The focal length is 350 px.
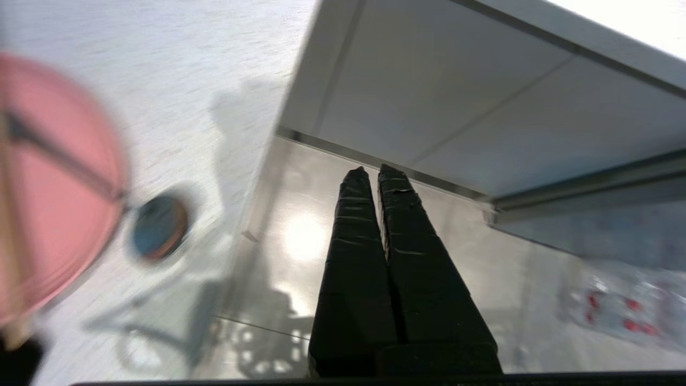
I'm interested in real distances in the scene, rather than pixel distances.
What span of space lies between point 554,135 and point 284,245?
79.1 centimetres

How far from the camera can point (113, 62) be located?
0.309 meters

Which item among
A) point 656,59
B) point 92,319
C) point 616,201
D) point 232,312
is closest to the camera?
point 92,319

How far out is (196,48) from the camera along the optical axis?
32.6cm

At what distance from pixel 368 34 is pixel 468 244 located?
2.889 feet

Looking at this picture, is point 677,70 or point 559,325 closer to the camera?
point 677,70

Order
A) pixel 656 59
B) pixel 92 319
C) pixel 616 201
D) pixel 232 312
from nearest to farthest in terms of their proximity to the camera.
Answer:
pixel 92 319 → pixel 656 59 → pixel 616 201 → pixel 232 312

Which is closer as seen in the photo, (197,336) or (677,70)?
(197,336)

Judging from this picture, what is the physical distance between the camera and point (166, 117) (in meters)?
0.309

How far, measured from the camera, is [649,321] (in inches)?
42.48

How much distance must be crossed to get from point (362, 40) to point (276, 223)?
67.4cm

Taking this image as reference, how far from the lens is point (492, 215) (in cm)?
124.7

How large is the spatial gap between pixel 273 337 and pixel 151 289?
89.9cm

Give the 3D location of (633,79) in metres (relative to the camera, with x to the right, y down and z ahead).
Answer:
(0.426, -0.171, 0.498)

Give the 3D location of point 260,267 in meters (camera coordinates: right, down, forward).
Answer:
(-0.253, 0.224, 1.094)

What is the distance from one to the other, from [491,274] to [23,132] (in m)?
1.275

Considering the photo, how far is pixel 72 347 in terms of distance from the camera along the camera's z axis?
26.5 centimetres

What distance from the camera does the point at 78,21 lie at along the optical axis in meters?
0.310

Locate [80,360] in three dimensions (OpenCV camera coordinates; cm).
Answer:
(-20.0, 12.6, 26.5)

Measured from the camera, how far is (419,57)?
58.2cm

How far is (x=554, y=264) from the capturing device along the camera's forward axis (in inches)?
49.95

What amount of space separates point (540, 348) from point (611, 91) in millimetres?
1059

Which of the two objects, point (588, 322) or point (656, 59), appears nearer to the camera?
point (656, 59)
